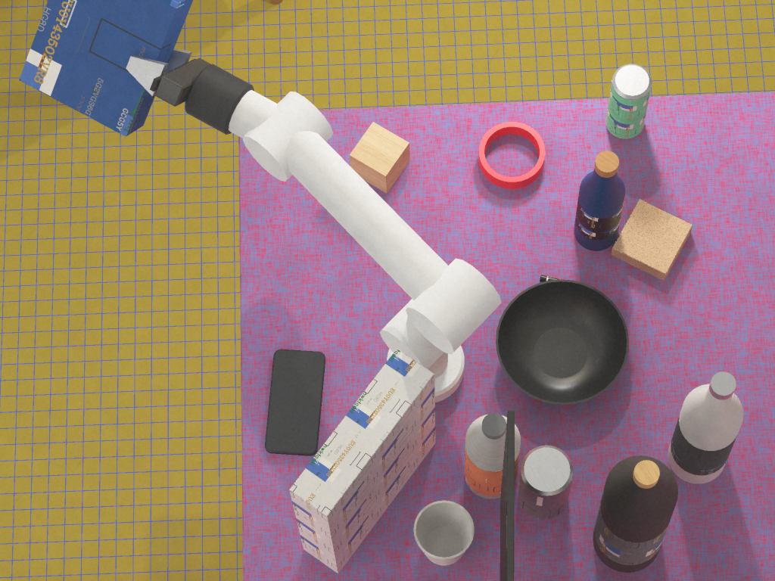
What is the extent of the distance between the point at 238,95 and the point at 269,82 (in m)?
1.12

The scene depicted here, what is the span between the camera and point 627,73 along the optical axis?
298.7 cm

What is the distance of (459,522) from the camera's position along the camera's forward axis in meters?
2.87

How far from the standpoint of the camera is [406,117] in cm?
312.0

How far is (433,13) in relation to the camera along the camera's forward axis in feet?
13.05

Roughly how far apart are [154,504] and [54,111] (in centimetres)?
74.4

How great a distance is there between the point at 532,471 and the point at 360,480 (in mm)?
253

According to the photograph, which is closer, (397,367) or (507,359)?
(397,367)

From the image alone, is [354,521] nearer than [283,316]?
Yes

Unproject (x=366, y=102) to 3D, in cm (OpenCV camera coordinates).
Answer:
(-3.6, -33.0, 391.9)

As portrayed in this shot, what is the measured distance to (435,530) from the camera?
2904mm

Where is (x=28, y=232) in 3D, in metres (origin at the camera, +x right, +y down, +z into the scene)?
(-0.618, -0.100, 3.847)

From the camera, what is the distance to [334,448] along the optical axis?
104.44 inches

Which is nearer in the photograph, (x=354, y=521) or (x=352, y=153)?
(x=354, y=521)

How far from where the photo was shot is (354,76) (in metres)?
3.94

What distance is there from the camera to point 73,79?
2882mm

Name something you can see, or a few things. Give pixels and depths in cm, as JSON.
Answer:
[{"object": "bowl", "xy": [562, 342], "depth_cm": 299.2}]

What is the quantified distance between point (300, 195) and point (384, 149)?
137 millimetres
